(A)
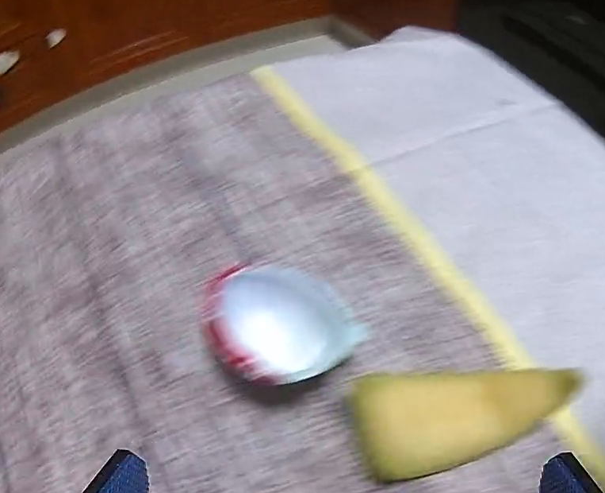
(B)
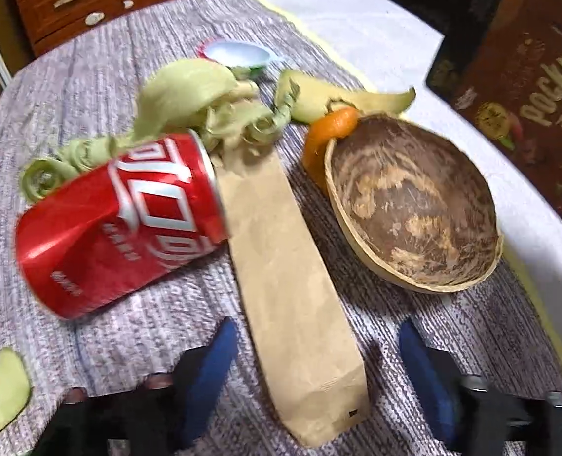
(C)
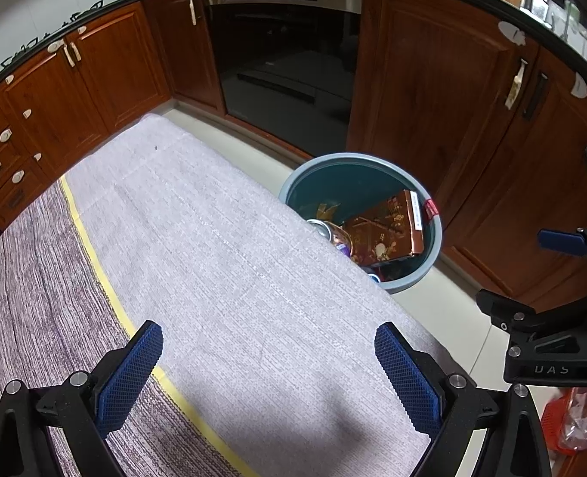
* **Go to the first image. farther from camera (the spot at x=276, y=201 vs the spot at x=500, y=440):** The spot at x=276, y=201.
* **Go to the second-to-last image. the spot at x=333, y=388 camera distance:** 10.8 centimetres.
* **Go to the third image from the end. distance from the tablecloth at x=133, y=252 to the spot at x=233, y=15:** 121.5 centimetres.
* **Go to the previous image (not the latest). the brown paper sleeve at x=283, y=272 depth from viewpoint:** 13.3 centimetres.
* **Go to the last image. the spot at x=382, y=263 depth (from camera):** 39.8 centimetres.
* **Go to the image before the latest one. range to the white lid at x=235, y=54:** 21.1 centimetres.
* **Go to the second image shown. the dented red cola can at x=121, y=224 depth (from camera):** 10.2 centimetres.
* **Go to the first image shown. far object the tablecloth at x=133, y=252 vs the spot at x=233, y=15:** The spot at x=233, y=15.
